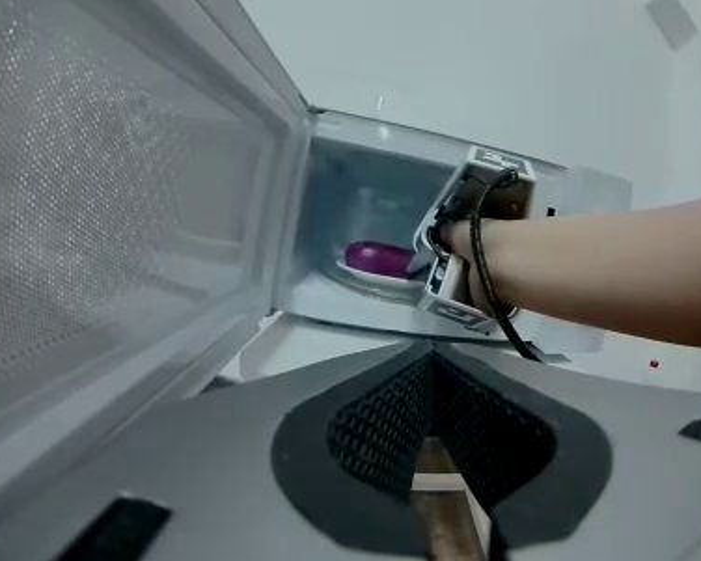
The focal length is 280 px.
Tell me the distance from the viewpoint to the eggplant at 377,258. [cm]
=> The depth is 38 centimetres.
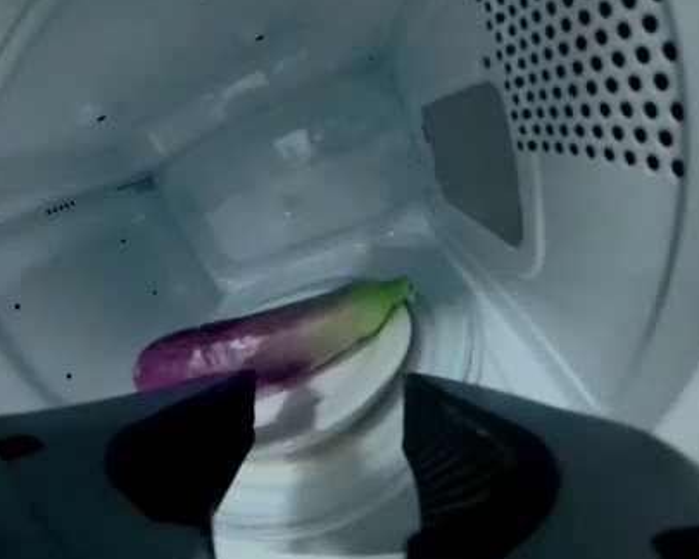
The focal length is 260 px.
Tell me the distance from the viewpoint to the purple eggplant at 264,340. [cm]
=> The depth is 13 centimetres.
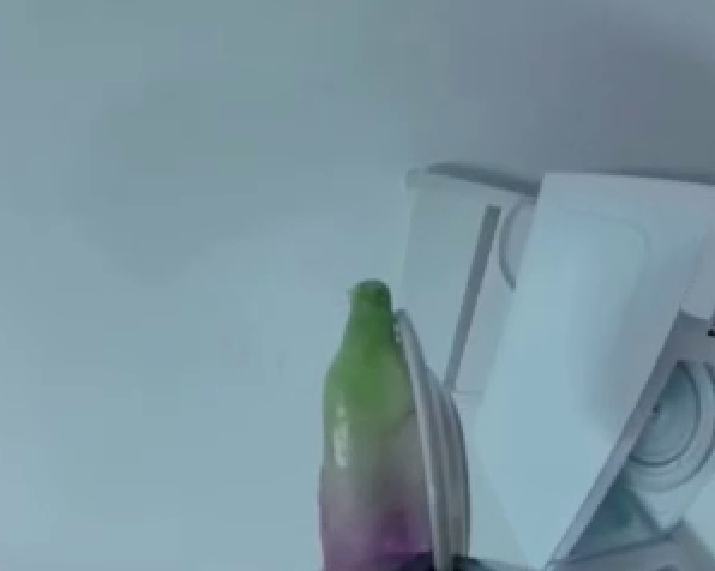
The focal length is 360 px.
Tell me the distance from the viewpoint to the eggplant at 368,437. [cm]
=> The depth is 10 centimetres.
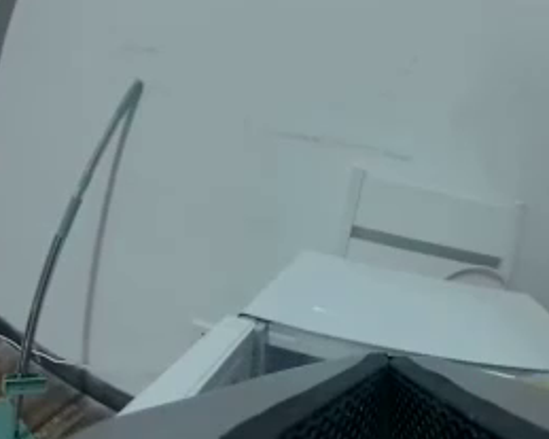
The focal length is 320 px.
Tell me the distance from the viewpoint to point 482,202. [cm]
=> The depth is 52 centimetres.
